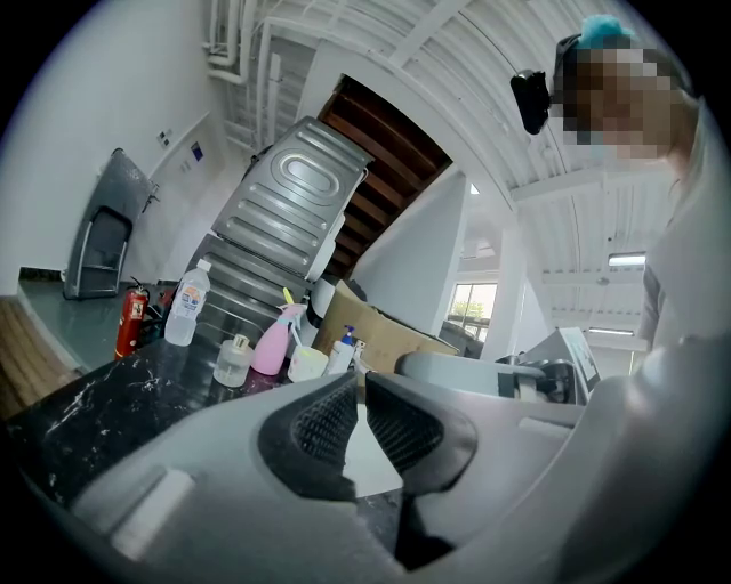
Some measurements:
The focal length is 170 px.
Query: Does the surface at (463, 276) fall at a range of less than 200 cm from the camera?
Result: Nope.
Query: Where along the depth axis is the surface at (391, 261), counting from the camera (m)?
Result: 1.893
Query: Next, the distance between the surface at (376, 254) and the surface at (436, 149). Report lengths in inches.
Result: 56.0
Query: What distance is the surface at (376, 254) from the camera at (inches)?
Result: 89.6
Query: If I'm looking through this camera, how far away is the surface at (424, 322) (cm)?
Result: 116.2
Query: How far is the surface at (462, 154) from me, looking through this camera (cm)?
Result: 117.1
